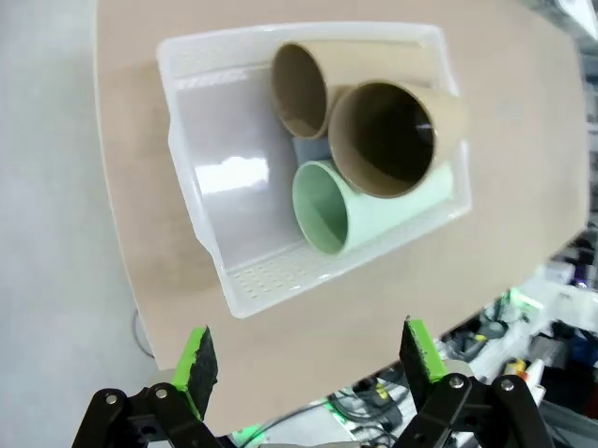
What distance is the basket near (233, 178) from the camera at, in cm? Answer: 31.1 centimetres
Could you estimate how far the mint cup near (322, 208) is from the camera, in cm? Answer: 34.4 centimetres
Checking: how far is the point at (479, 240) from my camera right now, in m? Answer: 0.486 metres
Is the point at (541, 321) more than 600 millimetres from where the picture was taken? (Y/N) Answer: Y
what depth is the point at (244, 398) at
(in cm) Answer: 34.6 centimetres
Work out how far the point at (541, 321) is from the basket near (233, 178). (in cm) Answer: 98.2 centimetres
